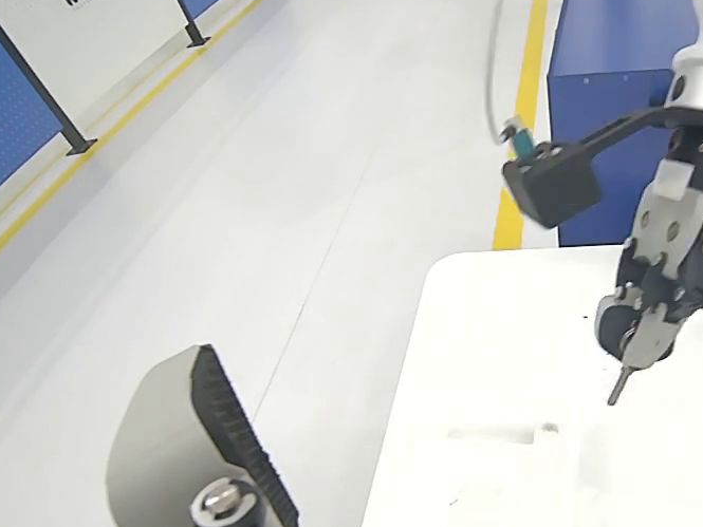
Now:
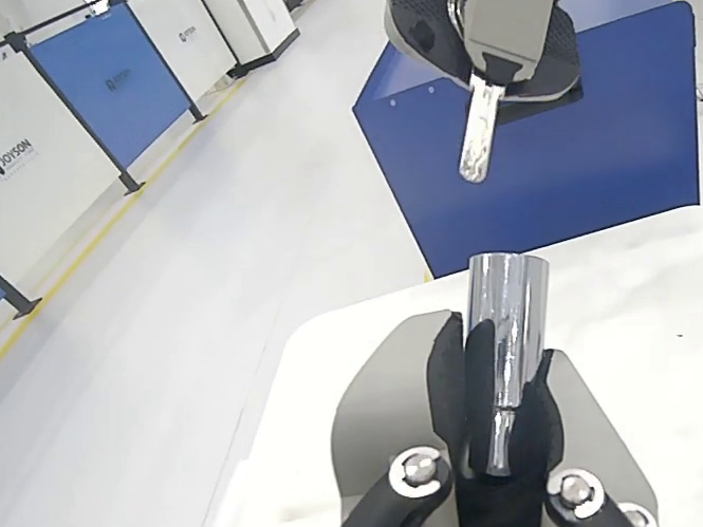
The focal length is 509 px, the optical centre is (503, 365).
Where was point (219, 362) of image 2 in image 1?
[284, 250]
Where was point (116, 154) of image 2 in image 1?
[187, 2]
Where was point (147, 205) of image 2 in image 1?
[211, 64]
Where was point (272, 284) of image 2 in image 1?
[342, 182]
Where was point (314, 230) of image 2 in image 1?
[389, 135]
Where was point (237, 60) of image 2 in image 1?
out of view
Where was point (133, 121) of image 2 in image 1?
out of view
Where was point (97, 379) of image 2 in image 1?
[157, 238]
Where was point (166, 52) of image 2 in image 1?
out of view
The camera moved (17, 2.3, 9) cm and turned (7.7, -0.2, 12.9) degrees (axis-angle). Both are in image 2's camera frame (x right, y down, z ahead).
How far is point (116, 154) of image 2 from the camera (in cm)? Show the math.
Same point in image 1: (187, 2)
Lens distortion: too large to triangulate
Depth by eye ≈ 361.8 cm
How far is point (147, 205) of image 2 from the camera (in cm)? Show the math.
Same point in image 1: (211, 64)
Lens distortion: too large to triangulate
Depth by eye ≈ 336.0 cm
